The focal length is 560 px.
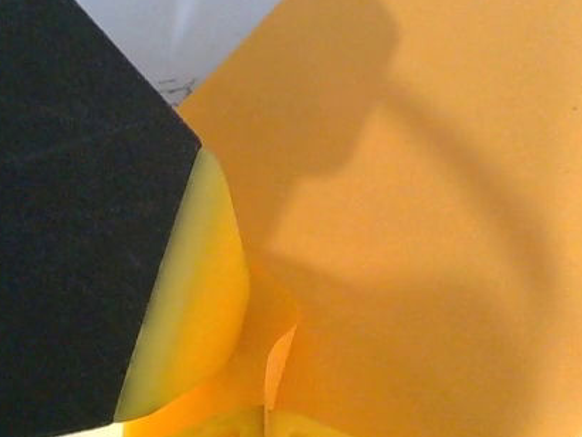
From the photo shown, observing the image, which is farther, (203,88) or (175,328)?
(203,88)

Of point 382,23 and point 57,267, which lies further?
point 382,23

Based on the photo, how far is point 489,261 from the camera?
10.1 centimetres

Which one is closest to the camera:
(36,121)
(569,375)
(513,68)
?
(36,121)

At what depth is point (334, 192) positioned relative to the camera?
11.1 cm

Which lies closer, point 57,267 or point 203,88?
point 57,267

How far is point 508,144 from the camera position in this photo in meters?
0.108

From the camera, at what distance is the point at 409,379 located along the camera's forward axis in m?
0.096

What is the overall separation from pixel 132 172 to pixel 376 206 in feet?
0.186

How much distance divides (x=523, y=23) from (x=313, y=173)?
0.054 metres

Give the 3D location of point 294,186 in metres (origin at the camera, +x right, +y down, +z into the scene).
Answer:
(0.001, -0.006, 0.113)

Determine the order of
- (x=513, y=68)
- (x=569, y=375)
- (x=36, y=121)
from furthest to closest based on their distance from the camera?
(x=513, y=68), (x=569, y=375), (x=36, y=121)

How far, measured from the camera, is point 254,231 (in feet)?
0.364

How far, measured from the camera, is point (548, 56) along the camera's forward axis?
114mm

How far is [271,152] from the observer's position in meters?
0.117

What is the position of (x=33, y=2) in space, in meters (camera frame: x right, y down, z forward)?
(-0.027, -0.023, 0.058)

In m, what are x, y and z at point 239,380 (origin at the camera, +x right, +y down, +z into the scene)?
(-0.009, 0.028, 0.094)

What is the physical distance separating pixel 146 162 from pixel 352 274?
5.1cm

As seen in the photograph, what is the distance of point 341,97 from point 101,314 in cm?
7.5

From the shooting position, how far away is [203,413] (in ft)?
0.307

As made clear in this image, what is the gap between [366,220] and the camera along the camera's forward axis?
10.8 centimetres
